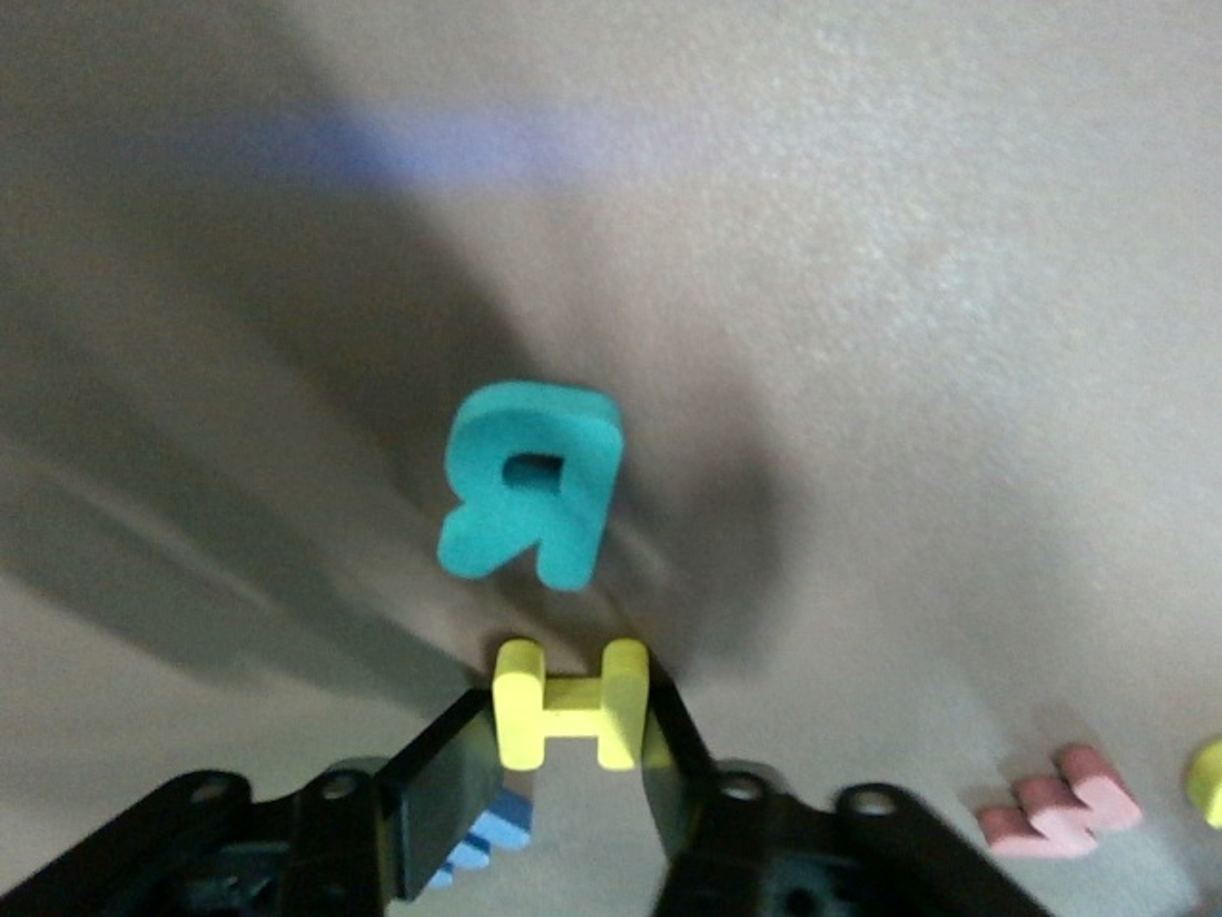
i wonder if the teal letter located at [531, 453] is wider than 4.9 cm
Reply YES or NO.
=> NO
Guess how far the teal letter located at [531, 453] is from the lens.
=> approx. 4.5 in
